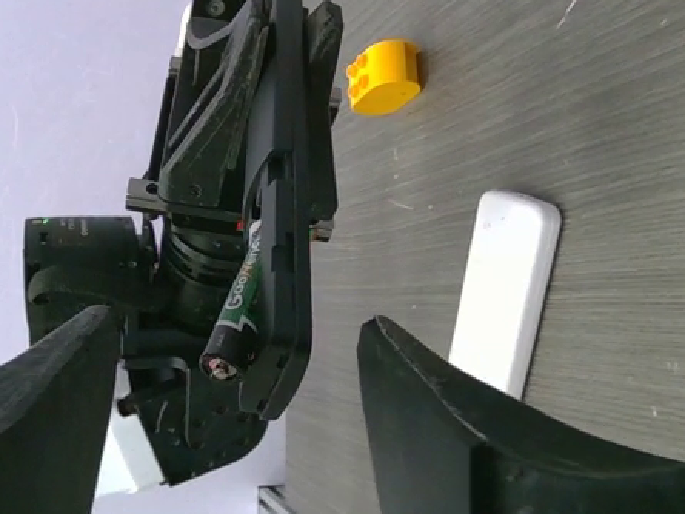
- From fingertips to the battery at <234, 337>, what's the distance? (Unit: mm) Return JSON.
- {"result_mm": 4}
